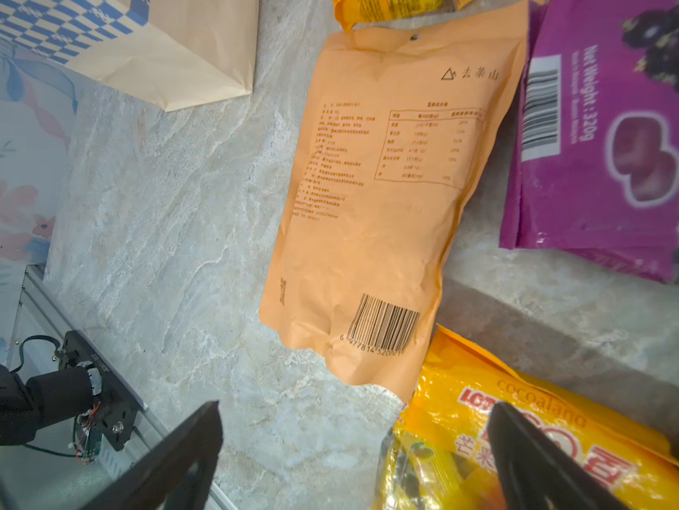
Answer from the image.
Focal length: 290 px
how much further does the gripper need to advance to be level with the purple grape-printed pack at x=609, y=145
A. 1.5 cm B. 2.6 cm C. 7.6 cm D. 4.4 cm
C.
In the gripper's frame of reference, is the purple grape-printed pack at x=609, y=145 up or down from the jaws' axis, and how much?
A. down by 7.2 cm B. up by 7.2 cm
B.
Estimate the left/right move needed to align the gripper with the purple grape-printed pack at x=609, y=145.
A. left by 11.3 cm B. right by 11.3 cm
B.
